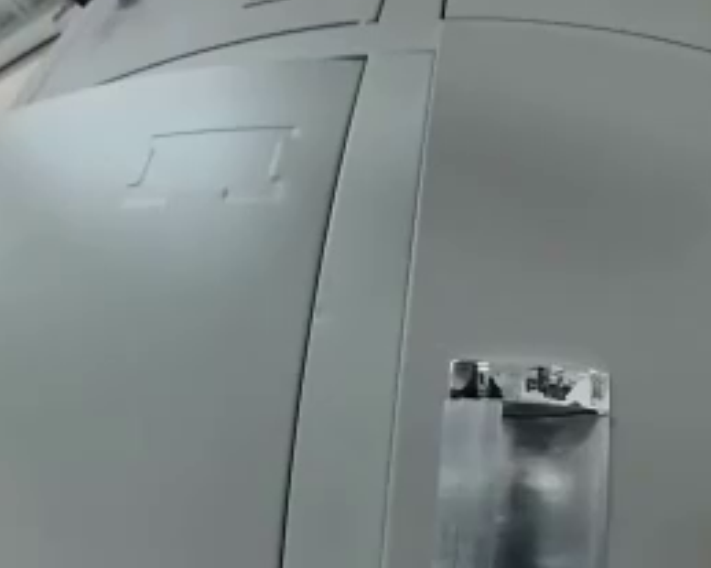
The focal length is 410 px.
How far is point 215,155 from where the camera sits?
0.173 metres

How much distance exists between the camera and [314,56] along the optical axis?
0.196 meters

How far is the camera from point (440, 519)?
0.094 metres

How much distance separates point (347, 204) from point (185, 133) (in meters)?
0.089

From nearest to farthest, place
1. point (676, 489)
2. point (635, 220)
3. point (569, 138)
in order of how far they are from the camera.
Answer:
point (676, 489)
point (635, 220)
point (569, 138)

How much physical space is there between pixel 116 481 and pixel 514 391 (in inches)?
5.01

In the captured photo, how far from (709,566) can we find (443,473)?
0.256 ft

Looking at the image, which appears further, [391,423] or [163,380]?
[163,380]

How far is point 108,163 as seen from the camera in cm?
18.6

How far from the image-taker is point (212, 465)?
113 mm

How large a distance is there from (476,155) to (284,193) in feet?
0.221

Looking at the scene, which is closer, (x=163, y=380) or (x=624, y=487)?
(x=624, y=487)

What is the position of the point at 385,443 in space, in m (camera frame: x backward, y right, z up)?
(-0.105, 0.007, -0.042)

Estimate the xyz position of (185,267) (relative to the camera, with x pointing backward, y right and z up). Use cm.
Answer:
(-14.8, -5.9, 0.8)

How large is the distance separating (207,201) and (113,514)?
0.113 meters

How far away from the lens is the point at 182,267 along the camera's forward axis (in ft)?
0.488

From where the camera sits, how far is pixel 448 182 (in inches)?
5.55

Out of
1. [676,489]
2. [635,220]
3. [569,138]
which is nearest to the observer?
[676,489]

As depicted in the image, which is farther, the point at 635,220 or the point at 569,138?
the point at 569,138

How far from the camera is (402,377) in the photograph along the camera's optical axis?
11.2 centimetres

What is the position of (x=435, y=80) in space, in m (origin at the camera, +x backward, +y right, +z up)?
(-0.170, 0.029, 0.083)

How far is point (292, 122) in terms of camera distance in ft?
0.567

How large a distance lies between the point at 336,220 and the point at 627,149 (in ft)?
0.346
